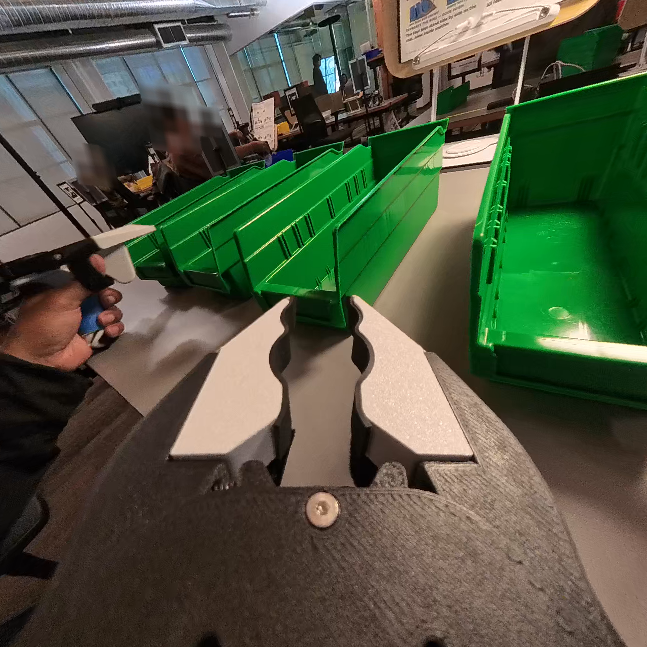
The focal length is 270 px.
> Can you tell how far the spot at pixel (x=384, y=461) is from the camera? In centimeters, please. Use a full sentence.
The distance between the lens and the spot at pixel (x=384, y=461) is 7.0 cm.
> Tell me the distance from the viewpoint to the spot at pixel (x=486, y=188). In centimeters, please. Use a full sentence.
The camera sees the spot at pixel (x=486, y=188) at a depth of 15.2 cm.
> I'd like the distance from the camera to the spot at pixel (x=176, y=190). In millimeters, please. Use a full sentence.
The camera sees the spot at pixel (x=176, y=190) at a depth of 2134 mm.
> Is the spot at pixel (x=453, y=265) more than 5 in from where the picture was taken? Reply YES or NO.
YES
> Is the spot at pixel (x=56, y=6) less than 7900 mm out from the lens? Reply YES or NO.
YES
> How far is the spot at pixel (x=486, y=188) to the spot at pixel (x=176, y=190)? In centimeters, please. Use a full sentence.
Taking depth into account, the spot at pixel (x=486, y=188) and the spot at pixel (x=176, y=190) are 253.3 cm apart.
